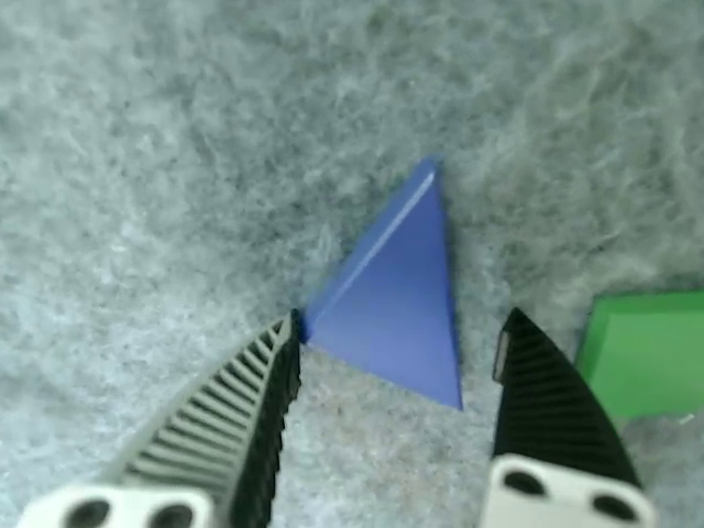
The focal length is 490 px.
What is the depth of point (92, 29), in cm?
8.4
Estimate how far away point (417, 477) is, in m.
0.15
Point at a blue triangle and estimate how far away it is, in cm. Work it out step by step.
Pixel: (382, 318)
Endpoints: (319, 295), (449, 282)
Size in the image = sqrt((449 - 319)**2 + (295 - 282)**2) = 131 px
Actual size ~ 2.9 cm
Depth = focal length * actual size / size in the image = 490 * 2.9 / 131 = 10.8 cm
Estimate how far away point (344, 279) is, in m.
0.11
